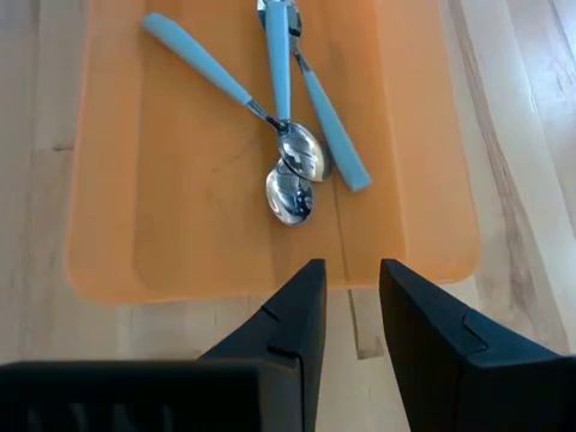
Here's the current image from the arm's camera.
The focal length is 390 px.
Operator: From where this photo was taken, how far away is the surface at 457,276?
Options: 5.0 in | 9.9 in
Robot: 9.9 in
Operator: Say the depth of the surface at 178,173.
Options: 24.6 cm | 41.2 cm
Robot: 24.6 cm
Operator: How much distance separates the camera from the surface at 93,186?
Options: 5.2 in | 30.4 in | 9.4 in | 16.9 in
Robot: 9.4 in
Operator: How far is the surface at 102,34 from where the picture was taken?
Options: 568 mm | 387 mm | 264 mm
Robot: 264 mm
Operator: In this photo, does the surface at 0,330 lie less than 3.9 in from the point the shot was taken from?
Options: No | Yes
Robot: No
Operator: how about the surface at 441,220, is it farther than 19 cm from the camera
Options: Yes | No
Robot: Yes
